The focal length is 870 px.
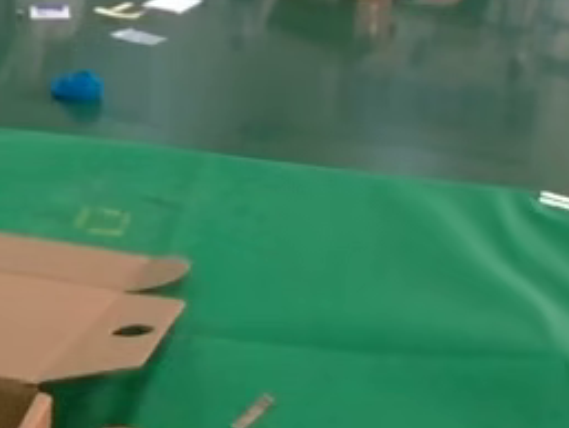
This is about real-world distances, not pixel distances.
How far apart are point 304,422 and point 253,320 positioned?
0.101 m

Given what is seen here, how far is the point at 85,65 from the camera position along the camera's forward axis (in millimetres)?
3089

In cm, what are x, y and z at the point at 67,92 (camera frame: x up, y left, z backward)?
(38.7, 68.8, -273.1)

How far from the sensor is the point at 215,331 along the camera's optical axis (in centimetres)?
58.3

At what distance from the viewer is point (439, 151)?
283.7cm

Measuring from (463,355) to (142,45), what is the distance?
2971 mm

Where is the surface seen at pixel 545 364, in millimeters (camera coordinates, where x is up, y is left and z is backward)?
(-95, -168, -574)

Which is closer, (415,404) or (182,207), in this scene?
(415,404)

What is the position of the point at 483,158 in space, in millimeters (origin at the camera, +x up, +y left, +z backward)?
(184, -653, -2850)

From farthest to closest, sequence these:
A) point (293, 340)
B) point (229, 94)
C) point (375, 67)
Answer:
point (375, 67), point (229, 94), point (293, 340)

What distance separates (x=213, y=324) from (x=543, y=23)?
4.169m

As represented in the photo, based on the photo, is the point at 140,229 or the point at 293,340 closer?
the point at 293,340

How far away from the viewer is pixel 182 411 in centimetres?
51.3

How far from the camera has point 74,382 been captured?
1.713 feet

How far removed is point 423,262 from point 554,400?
6.46 inches

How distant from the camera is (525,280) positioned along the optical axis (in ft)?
2.182

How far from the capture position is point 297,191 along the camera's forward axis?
0.768 metres

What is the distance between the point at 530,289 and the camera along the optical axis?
0.654m

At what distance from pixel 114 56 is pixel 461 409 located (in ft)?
9.364

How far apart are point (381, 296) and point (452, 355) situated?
0.252ft

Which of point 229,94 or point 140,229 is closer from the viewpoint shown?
point 140,229

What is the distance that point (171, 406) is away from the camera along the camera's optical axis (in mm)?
514

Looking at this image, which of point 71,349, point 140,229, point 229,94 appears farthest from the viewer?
point 229,94
